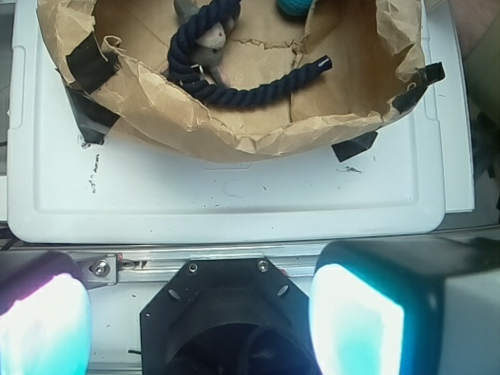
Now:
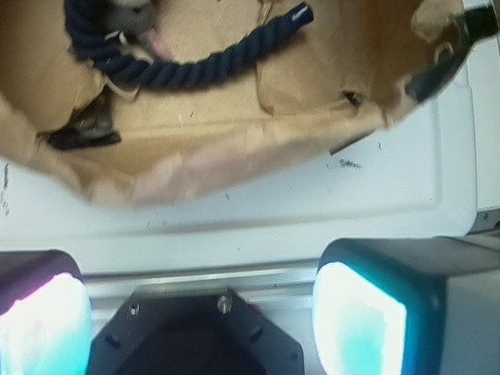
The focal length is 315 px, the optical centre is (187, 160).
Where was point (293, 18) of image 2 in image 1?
[319, 65]
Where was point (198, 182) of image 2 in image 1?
[287, 144]
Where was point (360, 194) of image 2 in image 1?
[361, 191]
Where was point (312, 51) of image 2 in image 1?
[328, 89]
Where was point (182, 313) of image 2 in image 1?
[229, 272]
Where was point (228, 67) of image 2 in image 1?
[272, 95]
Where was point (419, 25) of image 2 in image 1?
[400, 73]
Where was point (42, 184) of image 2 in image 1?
[125, 170]
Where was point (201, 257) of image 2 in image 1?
[243, 232]
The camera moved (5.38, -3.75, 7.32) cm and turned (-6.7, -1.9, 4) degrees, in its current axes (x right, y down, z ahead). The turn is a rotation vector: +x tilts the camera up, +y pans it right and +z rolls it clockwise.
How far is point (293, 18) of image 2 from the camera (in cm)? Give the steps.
Match in image 1: (319, 65)
Lens distortion: small
With the camera's turn undone = (319, 65) rotated by (6.7, 1.9, -4) degrees = (329, 11)
Shift in x = 329 − 293 = 36 px
Pixels from centre = 329 − 187 = 142 px
Depth = (focal length × move right − pixels from centre × move ahead) ÷ shift = (315 × 5.38 − 142 × 7.32) ÷ 36 = (1694.7 − 1039.44) ÷ 36 = 655.26 ÷ 36 = 18.2 cm
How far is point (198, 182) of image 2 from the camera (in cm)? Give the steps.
Match in image 1: (287, 144)
Lens distortion: small
With the camera's turn undone = (287, 144) rotated by (6.7, 1.9, -4) degrees = (297, 99)
Shift in x = 297 − 198 = 99 px
Pixels from centre = 297 − 187 = 110 px
Depth = (focal length × move right − pixels from centre × move ahead) ÷ shift = (315 × 5.38 − 110 × 7.32) ÷ 99 = (1694.7 − 805.2) ÷ 99 = 889.5 ÷ 99 = 9.0 cm
